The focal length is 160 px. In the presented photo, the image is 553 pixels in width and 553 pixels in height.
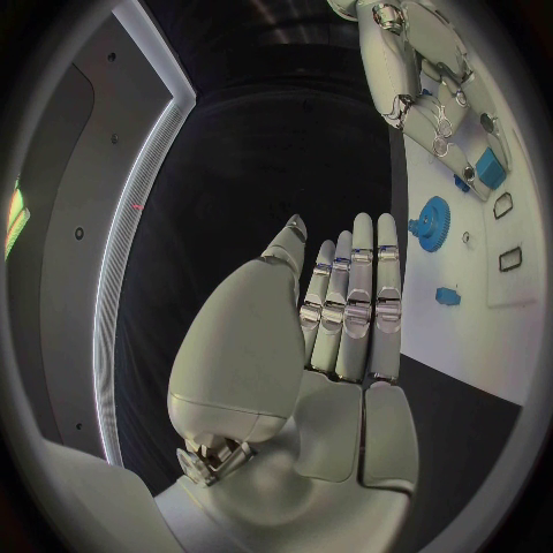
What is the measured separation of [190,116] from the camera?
3.266 ft

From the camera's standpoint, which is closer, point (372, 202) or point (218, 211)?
point (372, 202)

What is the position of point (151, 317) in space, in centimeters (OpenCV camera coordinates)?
(-69.7, 17.6, 67.1)

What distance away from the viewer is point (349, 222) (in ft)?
1.730

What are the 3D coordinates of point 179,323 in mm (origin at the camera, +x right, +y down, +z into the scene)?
(-464, 171, 624)

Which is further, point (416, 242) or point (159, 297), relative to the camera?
point (159, 297)

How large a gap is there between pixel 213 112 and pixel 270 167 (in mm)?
826

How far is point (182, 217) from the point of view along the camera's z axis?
732 mm

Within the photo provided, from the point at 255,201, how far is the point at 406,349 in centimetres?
64.4

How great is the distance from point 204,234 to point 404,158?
0.761 meters

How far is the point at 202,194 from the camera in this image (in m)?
0.725

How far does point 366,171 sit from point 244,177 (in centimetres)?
54.7

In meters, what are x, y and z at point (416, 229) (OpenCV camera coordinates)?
(0.206, -0.057, 0.177)

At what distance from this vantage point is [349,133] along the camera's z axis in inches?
23.06

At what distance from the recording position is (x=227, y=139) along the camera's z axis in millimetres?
765

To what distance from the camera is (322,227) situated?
1.799ft

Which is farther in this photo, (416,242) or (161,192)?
(161,192)

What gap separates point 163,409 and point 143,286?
57.7 cm

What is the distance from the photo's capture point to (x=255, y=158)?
68.0cm

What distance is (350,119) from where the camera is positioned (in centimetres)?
59.9

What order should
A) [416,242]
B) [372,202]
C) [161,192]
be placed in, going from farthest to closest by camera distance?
1. [161,192]
2. [372,202]
3. [416,242]

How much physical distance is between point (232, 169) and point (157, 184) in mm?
714

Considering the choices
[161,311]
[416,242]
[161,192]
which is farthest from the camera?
[161,192]
